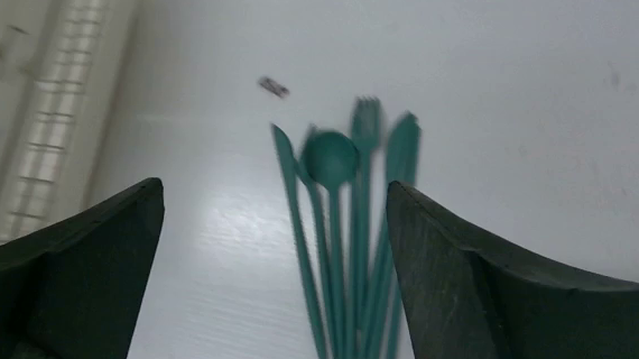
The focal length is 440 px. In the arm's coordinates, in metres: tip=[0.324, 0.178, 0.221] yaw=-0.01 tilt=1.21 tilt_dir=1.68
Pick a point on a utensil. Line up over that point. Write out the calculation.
Utensil: pixel (284, 148)
Going straight down, the gripper lands at: (364, 240)
Gap right in the image ≈ -0.064 m
Gap up in the image ≈ 0.076 m
Image right, in the arm's axes = (cos(yaw), sin(yaw)) = (cos(-0.01), sin(-0.01)) = (1.000, -0.010)
Image up, in the arm's axes = (-sin(yaw), cos(yaw)) = (0.010, 1.000)
Move = gap right × image right + gap up × image up = -0.064 × (1.000, -0.010) + 0.076 × (0.010, 1.000) = (-0.063, 0.077) m
New position = tip + move = (0.324, 0.178) + (-0.063, 0.077) = (0.261, 0.255) m
Distance to move = √((-0.063)² + 0.077²) = 0.099 m
Lined up to begin with (within 0.02 m)? 0.099 ≥ 0.02, so no
